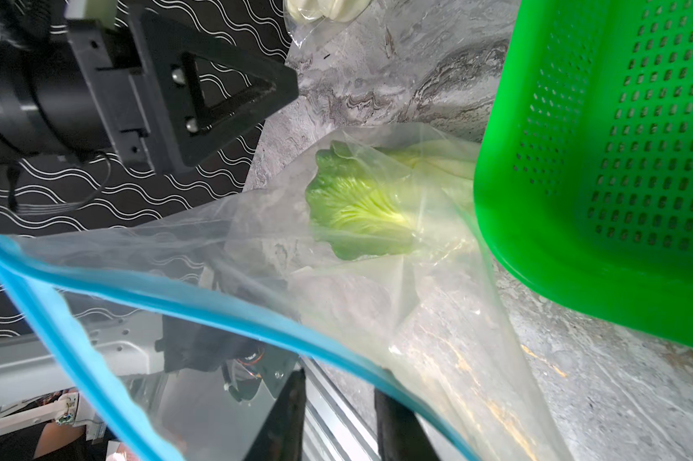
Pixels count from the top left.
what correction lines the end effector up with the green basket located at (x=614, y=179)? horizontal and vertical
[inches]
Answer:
right: 7.7, then up: 1.0
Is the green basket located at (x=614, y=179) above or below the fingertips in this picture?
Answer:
above
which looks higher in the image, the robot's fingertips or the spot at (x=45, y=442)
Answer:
the robot's fingertips
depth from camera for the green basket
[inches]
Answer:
8.0
